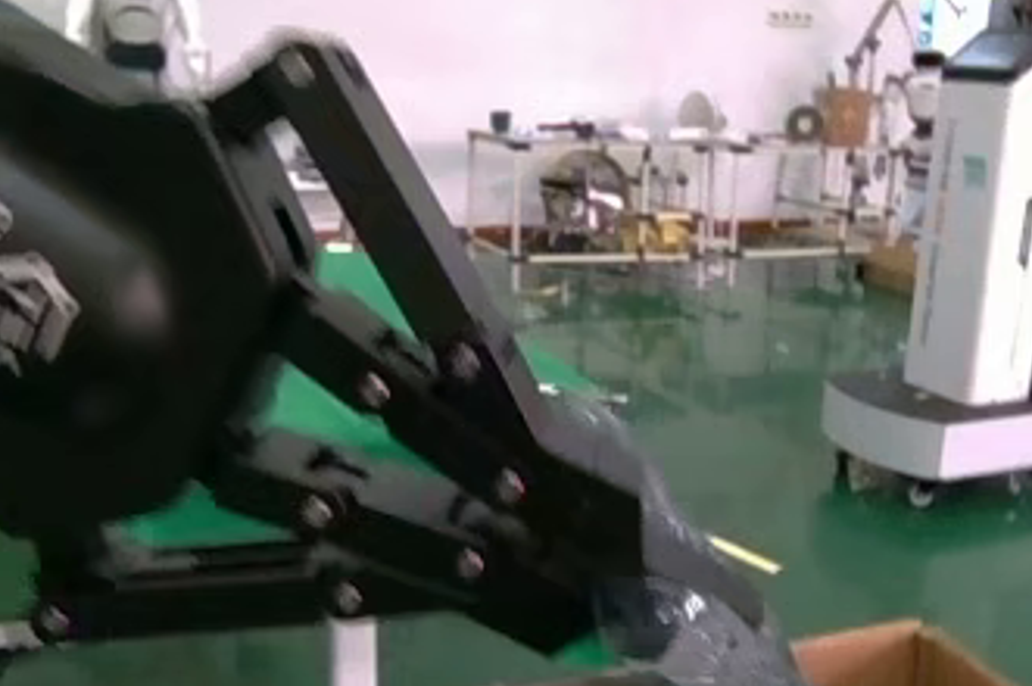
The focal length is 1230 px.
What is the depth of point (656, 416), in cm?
387.0
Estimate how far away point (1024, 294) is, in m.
3.079
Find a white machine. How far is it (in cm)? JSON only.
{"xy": [971, 410], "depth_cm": 308.1}
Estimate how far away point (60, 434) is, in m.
0.198
